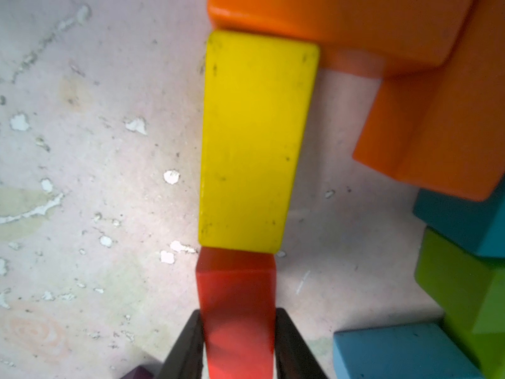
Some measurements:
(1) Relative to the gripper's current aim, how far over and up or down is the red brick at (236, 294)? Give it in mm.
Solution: Right: 1 mm, up: 22 mm
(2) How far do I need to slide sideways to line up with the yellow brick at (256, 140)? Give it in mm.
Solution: Right: 6 mm
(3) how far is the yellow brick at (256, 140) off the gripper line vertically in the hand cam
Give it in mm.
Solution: Up: 73 mm
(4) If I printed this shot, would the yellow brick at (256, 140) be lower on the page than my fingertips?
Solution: No
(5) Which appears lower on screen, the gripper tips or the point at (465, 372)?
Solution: The point at (465, 372)
